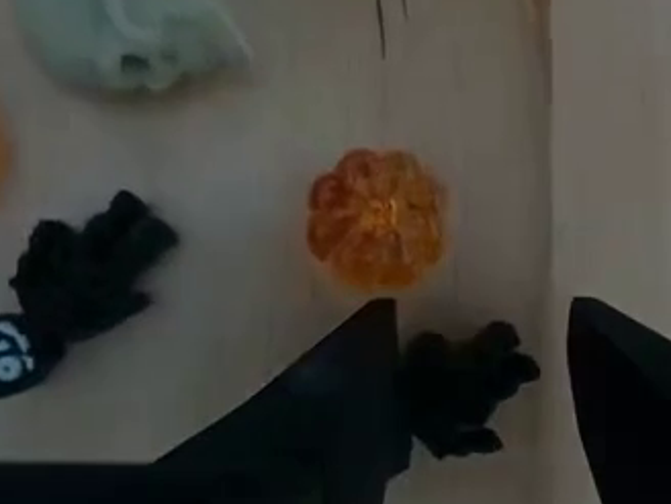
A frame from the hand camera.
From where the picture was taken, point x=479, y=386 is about 107 millimeters away.
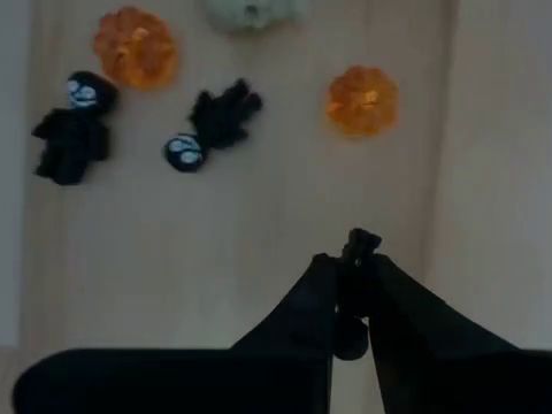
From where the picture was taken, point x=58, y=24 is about 125 millimeters away.
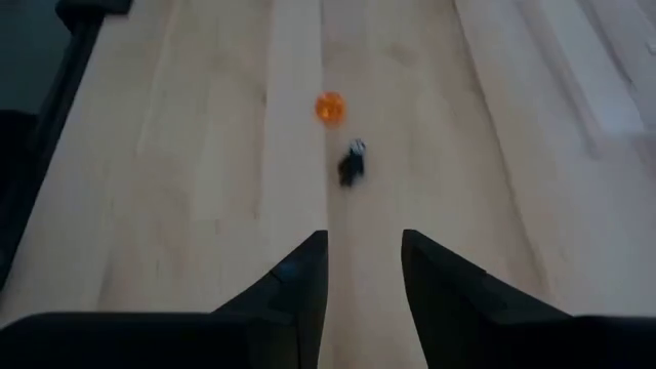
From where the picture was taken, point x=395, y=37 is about 309 millimeters away.
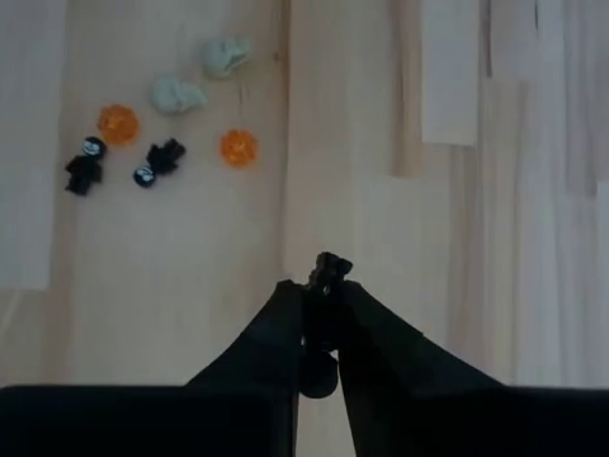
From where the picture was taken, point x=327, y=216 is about 270 millimeters away.
